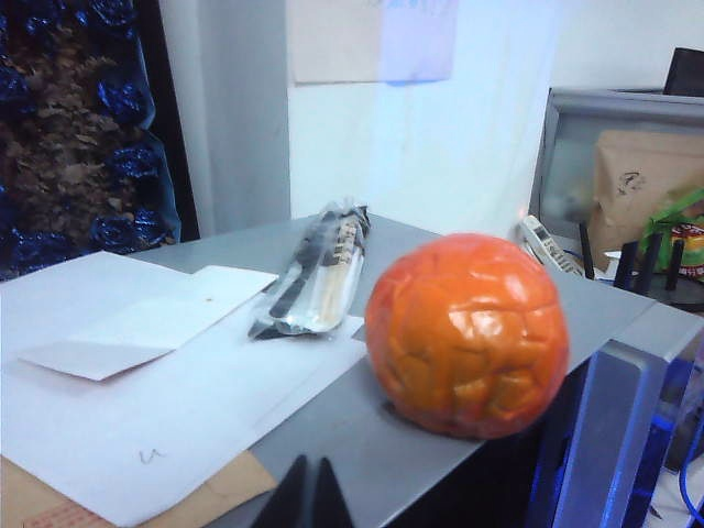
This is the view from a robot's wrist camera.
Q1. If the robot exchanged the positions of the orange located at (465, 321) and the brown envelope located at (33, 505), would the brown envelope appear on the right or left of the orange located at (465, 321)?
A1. right

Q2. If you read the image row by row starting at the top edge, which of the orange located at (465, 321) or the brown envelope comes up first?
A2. the orange

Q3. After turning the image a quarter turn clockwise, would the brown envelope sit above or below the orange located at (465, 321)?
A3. above

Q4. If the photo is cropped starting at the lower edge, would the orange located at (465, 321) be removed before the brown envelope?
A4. no

